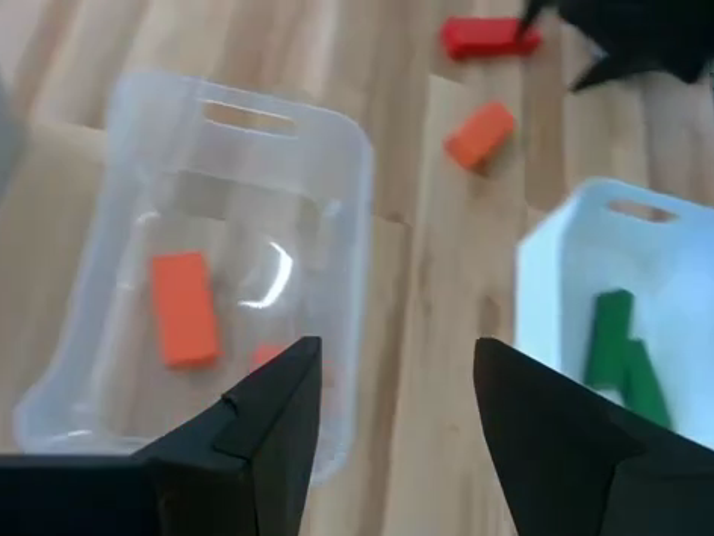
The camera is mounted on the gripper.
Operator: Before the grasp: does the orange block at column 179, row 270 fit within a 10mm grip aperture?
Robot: No.
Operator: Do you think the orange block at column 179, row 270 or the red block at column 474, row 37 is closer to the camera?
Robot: The orange block.
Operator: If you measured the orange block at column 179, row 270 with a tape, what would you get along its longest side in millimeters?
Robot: 63mm.
